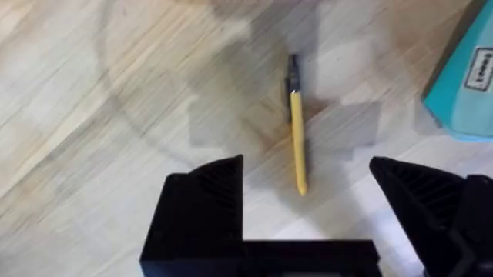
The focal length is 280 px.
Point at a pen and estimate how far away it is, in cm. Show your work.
Position in the image: (296, 138)
Edge pixels: (290, 55), (303, 195)
Apparent size = √((303 - 290)² + (195 - 55)²) = 141 px
Physical size ≈ 14.5 cm
Depth = focal length × physical size / apparent size = 280 × 14.5 / 141 = 28.8 cm
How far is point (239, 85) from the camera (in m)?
0.26
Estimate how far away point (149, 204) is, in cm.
30.7
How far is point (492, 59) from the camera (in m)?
0.22
